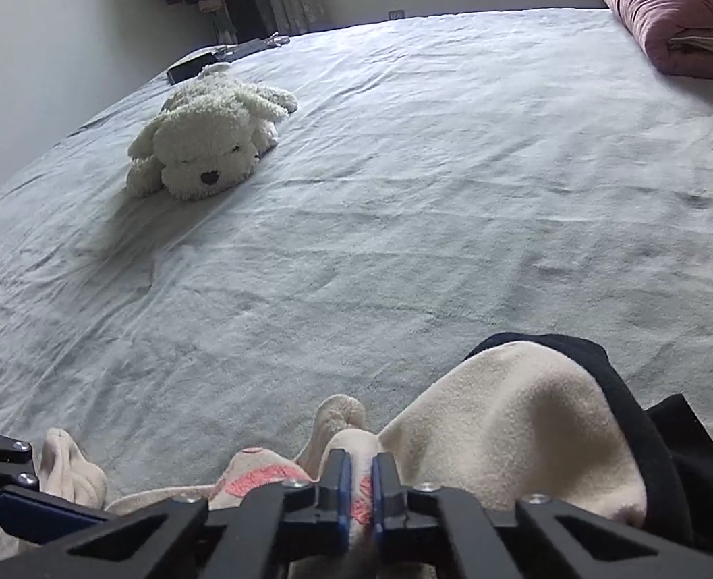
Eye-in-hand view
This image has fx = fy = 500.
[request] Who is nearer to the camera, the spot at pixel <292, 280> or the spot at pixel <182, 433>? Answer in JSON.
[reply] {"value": "spot at pixel <182, 433>"}
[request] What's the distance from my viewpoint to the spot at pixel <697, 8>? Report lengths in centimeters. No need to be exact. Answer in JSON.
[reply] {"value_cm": 54}
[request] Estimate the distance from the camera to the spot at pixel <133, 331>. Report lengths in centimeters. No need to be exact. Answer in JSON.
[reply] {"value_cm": 38}
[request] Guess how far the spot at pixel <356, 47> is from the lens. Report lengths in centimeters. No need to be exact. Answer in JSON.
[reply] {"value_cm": 108}
